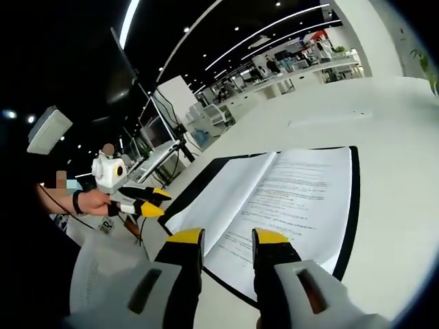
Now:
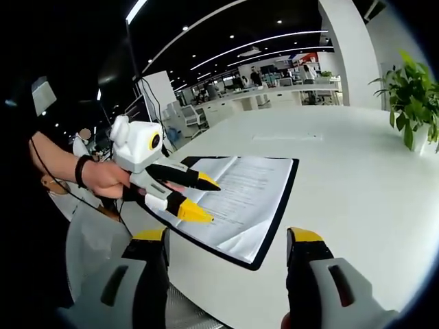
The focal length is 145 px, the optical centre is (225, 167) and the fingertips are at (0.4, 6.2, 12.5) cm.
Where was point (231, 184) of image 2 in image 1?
[274, 195]
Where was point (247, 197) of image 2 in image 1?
[303, 216]
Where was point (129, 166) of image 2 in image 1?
[107, 190]
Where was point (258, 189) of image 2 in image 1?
[316, 200]
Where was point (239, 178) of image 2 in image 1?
[285, 185]
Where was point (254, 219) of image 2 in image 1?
[320, 245]
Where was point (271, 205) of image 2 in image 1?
[341, 220]
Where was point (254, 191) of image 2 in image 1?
[310, 204]
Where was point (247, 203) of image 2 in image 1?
[303, 226]
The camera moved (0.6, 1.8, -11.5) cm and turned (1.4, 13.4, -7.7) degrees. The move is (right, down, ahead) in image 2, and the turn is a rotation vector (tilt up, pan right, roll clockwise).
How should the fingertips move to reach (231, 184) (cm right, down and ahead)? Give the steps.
In image 1: (274, 195)
Lens distortion: too large to triangulate
Depth: about 36.4 cm
Right of the camera: about 1.6 cm
Down from the camera: about 4.1 cm
Offset = (right, down, depth) - fingertips = (1.6, 4.1, 36.4) - (0.4, 6.2, 12.5) = (1.2, -2.1, 23.9) cm
Between the fingers? no
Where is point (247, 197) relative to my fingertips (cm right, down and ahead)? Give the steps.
In image 1: (303, 216)
Lens distortion: too large to triangulate
Depth: about 30.9 cm
Right of the camera: about 5.0 cm
Down from the camera: about 6.6 cm
Offset = (right, down, depth) - fingertips = (5.0, 6.6, 30.9) - (0.4, 6.2, 12.5) = (4.6, 0.4, 18.4) cm
Between the fingers? no
